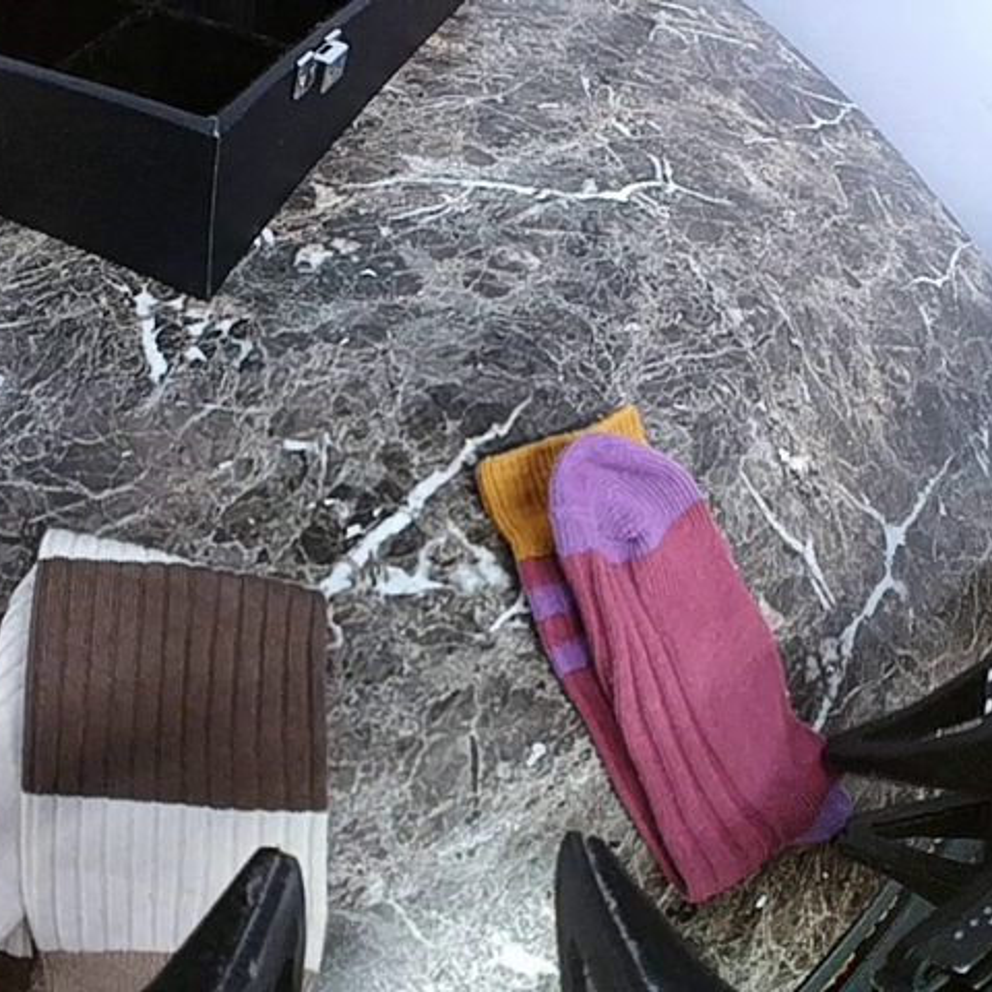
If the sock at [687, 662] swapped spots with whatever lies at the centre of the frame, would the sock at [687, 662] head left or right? left
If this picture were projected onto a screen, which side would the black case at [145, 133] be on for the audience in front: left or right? left
